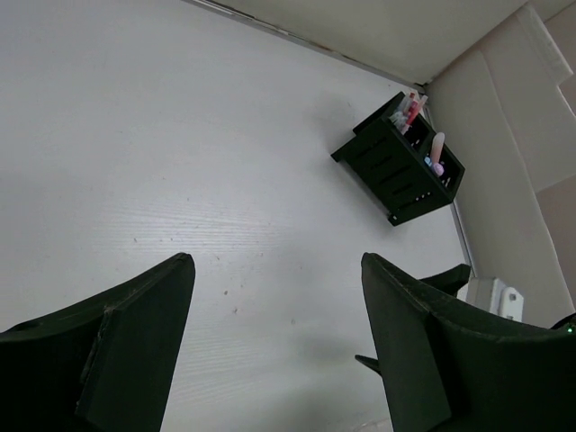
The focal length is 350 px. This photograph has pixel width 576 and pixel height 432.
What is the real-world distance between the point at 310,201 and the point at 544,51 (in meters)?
0.60

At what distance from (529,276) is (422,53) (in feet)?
1.85

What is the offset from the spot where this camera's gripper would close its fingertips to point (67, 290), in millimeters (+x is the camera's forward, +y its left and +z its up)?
(220, 230, -57)

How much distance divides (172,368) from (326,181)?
530 mm

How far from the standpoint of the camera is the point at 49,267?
367 millimetres

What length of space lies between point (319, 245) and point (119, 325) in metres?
0.50

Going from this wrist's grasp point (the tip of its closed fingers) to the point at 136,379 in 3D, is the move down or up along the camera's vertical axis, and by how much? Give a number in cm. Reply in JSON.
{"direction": "down", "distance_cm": 2.6}

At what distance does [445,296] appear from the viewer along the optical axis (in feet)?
0.31

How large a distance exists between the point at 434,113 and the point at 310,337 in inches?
28.41

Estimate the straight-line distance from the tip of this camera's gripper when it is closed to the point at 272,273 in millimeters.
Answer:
365

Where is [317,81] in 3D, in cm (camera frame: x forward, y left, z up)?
(70.5, -5.3, 28.0)

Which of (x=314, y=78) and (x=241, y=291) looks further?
(x=314, y=78)

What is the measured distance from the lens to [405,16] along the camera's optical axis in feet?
2.39

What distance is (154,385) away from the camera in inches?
4.15

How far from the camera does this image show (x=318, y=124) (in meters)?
0.67

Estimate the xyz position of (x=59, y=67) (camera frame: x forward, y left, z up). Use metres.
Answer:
(0.440, 0.292, 0.194)

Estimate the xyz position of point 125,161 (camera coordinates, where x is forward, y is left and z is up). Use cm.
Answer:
(44.7, 21.1, 7.6)

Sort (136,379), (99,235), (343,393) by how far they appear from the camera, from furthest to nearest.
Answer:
1. (343,393)
2. (99,235)
3. (136,379)

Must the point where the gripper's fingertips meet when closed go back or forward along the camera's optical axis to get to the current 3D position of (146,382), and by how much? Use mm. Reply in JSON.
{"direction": "back", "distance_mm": 50}

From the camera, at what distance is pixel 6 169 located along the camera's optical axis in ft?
1.23

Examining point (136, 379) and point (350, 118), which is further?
point (350, 118)

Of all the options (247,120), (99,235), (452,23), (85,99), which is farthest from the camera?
(452,23)

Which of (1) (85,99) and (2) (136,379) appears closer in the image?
(2) (136,379)

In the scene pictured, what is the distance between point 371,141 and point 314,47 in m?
0.29

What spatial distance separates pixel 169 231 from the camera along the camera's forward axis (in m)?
0.45

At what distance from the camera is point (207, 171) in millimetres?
505

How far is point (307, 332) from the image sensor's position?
0.51 meters
